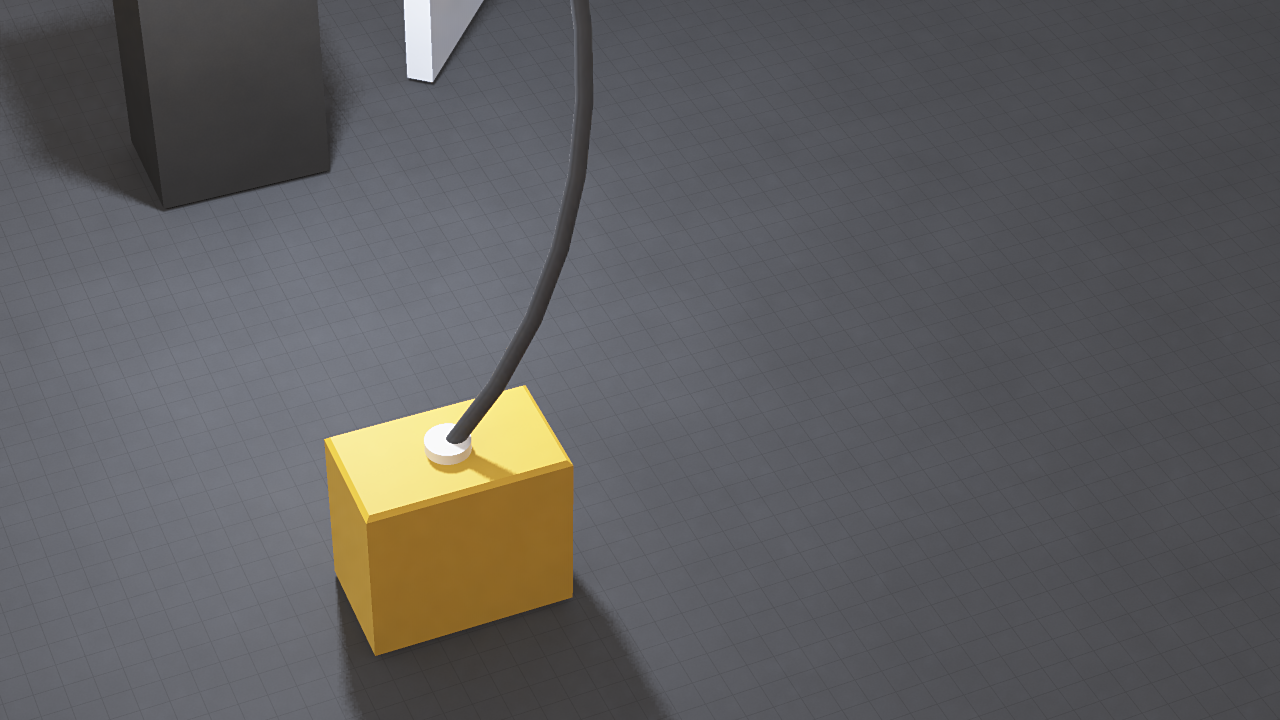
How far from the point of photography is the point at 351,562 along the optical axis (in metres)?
1.04

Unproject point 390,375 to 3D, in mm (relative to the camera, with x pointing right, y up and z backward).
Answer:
(-113, -7, -1179)

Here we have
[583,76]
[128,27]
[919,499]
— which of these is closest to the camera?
[583,76]

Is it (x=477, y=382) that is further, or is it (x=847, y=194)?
(x=847, y=194)

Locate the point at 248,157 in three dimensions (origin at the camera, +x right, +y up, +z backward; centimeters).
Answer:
(-19.1, 9.9, -126.6)

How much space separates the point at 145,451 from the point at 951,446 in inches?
13.99

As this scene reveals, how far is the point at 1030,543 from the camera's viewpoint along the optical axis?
3.629 feet

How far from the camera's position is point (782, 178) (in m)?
1.30

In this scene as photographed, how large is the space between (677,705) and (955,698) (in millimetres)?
112

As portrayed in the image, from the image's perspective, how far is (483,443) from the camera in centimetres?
103.0

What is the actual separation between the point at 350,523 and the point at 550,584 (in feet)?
0.30

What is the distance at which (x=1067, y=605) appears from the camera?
42.48 inches

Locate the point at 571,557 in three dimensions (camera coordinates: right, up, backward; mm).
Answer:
(-28, -81, -1058)

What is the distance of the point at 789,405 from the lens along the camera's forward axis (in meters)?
1.17

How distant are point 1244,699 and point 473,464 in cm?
32.3

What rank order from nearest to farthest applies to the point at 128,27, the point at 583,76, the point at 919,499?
the point at 583,76
the point at 919,499
the point at 128,27

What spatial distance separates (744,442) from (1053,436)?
0.454 ft

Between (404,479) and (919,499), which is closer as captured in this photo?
(404,479)

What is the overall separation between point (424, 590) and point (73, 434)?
0.677 feet

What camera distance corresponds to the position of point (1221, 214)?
4.207 feet

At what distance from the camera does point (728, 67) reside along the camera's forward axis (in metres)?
1.37

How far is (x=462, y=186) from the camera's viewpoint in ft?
4.22

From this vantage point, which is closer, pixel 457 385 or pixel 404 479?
pixel 404 479
